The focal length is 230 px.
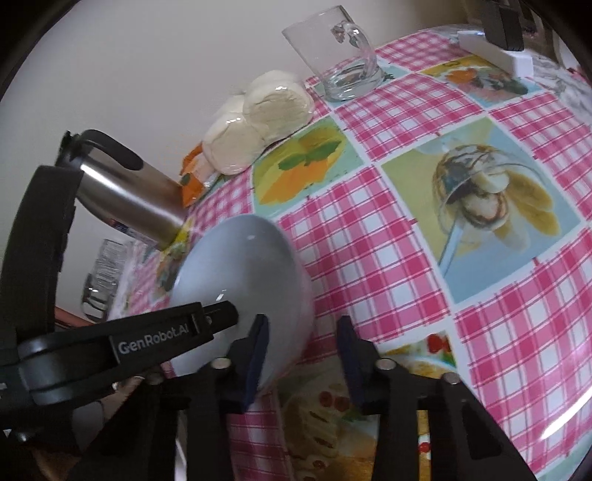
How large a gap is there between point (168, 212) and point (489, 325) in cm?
40.6

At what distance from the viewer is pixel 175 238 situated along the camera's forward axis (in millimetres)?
341

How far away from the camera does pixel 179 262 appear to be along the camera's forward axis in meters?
0.293

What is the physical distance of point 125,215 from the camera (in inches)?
11.17

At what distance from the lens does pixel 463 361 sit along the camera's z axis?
0.256ft

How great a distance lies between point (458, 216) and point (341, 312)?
9.5 cm

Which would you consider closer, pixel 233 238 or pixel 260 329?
pixel 260 329

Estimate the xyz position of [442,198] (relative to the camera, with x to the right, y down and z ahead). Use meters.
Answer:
(0.093, -0.029, 0.122)

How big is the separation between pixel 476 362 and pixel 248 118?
0.291 meters

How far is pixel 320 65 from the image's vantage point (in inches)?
9.05

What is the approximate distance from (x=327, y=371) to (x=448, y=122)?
209 millimetres

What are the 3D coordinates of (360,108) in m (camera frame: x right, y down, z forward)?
(0.068, -0.143, 0.208)

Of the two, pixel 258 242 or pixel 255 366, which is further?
pixel 258 242

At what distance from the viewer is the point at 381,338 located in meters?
0.110

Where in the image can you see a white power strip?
(496, 52)

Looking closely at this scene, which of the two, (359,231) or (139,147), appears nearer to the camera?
(359,231)

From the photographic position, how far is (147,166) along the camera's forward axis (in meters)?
0.306

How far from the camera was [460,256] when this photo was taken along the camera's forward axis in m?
0.102
